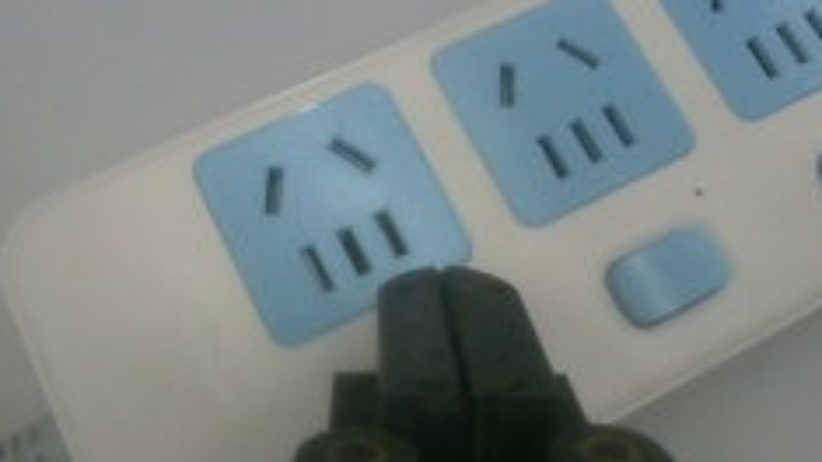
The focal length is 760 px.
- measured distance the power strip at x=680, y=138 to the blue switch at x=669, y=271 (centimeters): 2.3
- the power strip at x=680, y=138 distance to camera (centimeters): 12.4
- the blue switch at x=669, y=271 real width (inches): 0.4
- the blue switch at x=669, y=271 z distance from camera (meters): 0.118
